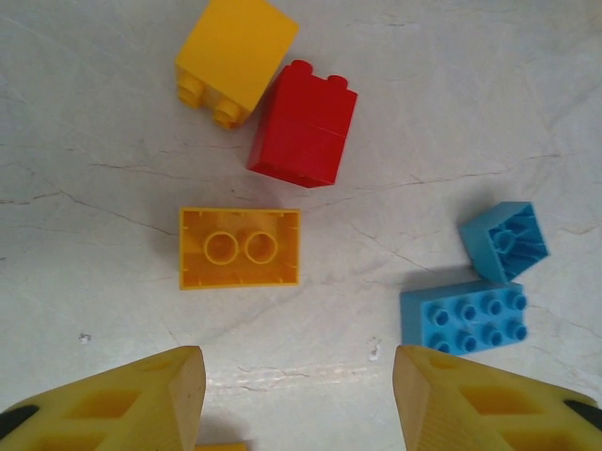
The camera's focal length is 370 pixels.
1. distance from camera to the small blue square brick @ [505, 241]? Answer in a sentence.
The distance between the lens and the small blue square brick @ [505, 241] is 20cm.
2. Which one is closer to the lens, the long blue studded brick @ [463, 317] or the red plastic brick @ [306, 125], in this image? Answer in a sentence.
Weighing the long blue studded brick @ [463, 317] against the red plastic brick @ [306, 125] for camera distance, the nearer is the red plastic brick.
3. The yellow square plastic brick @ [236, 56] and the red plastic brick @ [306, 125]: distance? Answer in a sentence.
From the yellow square plastic brick @ [236, 56] to the red plastic brick @ [306, 125] it is 3cm.
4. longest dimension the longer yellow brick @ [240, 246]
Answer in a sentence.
At full length, the longer yellow brick @ [240, 246] measures close to 5cm.
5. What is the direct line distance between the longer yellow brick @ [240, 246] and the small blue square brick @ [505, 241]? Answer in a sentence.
The distance of the longer yellow brick @ [240, 246] from the small blue square brick @ [505, 241] is about 14cm.
